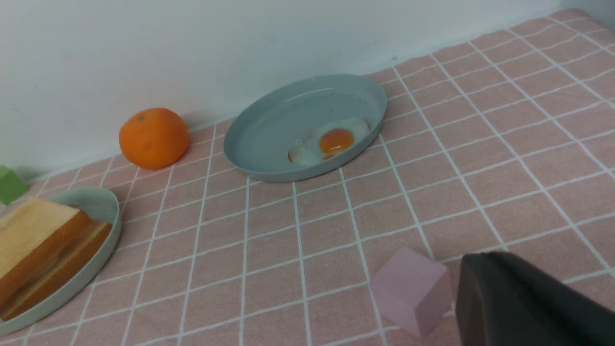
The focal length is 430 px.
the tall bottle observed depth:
no tall bottle in this image
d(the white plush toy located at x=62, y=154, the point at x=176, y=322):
not in view
